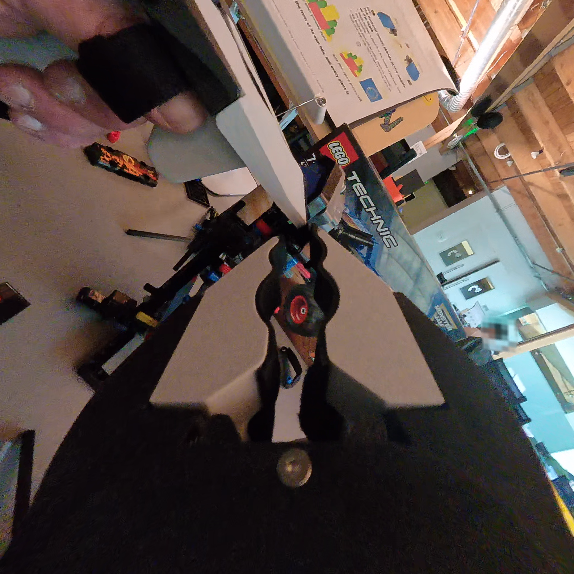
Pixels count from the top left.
> Between the spot at pixel 339,527 and the spot at pixel 504,68, which is nearer the lens?
(A) the spot at pixel 504,68
(B) the spot at pixel 339,527
(B)
> Could you estimate how far the spot at pixel 320,22 is from the camera?
(A) 0.341 m
(B) 0.506 m
(A)
> How much farther than the spot at pixel 523,537 is the spot at pixel 5,350 from the camera?
(A) 0.113 m
(B) 0.063 m
(A)
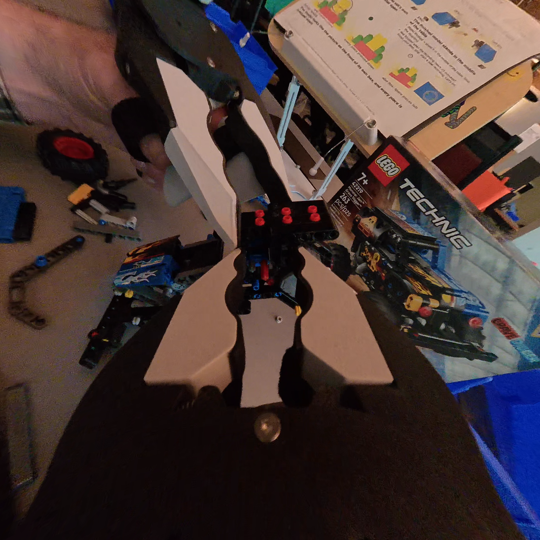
> Between the spot at pixel 304,267 and the spot at pixel 146,429, which is nearer the lens?
(A) the spot at pixel 146,429
(B) the spot at pixel 304,267
(A)
> Could you estimate how far the spot at pixel 293,129 is from the camera?
(A) 2.165 m
(B) 1.204 m
(C) 0.670 m
(C)
> How much farther than the spot at pixel 133,20 is the spot at pixel 256,383 from the camera?
(A) 0.050 m
(B) 0.023 m
(C) 0.106 m
(D) 0.225 m
(C)
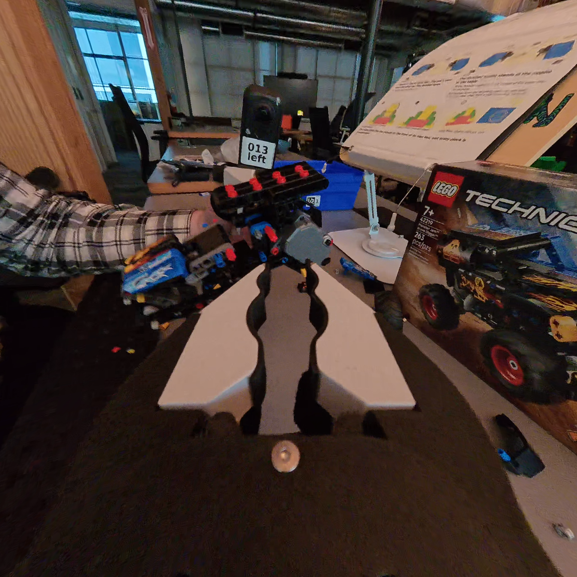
> Between the spot at pixel 509,267 and the spot at pixel 90,113, which is nearer the lens?
(A) the spot at pixel 509,267
(B) the spot at pixel 90,113
(A)
> Could you estimate how far the spot at pixel 568,48 is from the camera?
(A) 0.192 m
(B) 0.282 m
(B)
